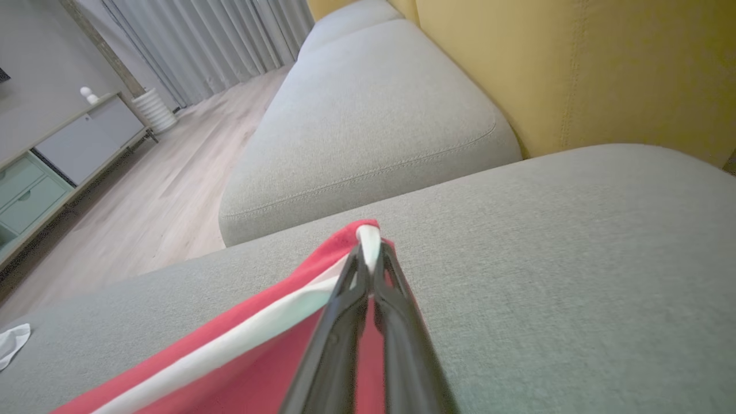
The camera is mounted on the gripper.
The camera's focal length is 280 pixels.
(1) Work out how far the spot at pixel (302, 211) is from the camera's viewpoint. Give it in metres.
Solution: about 0.486 metres
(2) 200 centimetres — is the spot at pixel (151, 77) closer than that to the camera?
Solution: nope
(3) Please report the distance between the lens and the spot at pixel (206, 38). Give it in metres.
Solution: about 2.956 metres
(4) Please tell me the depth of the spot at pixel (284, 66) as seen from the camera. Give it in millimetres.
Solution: about 3103 millimetres
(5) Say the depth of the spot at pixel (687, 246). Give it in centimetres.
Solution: about 18.8 centimetres
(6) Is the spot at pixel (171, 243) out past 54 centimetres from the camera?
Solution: yep
